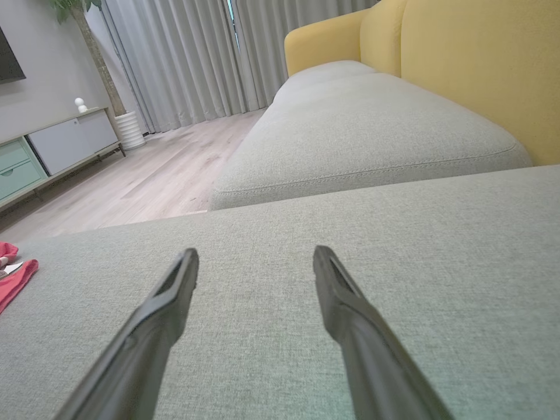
what's the gap in depth from point (54,368) to point (116,73)

My estimate is 3.10 m.

Where along the depth axis is point (221,38), counting from the camera?

About 3.22 m.

How far apart are point (54,368) and point (116,73) in real space, point to point?

Looks like 3.95 m.

What's the depth to point (204,96)?

I'd estimate 3.50 m.

